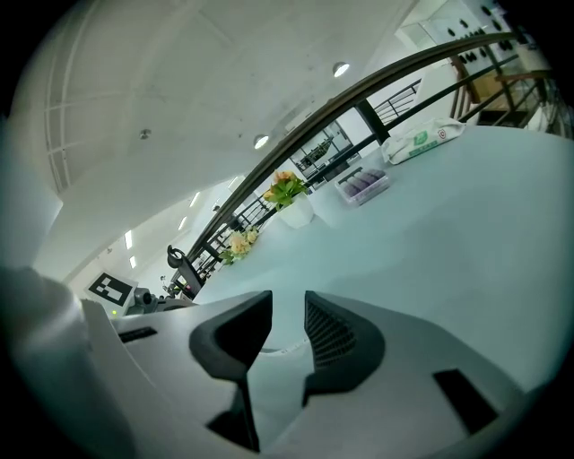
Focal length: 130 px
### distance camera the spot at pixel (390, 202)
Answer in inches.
About 6.9 in from the camera.

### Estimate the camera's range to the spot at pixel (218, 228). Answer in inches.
About 36.1 in from the camera.

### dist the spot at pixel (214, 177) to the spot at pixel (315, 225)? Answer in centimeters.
approx 395.6 cm

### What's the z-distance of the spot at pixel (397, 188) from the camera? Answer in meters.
I'd estimate 0.183 m.

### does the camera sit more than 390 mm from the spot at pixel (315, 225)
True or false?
False

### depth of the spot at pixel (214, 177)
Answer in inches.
Its depth is about 132.7 in.

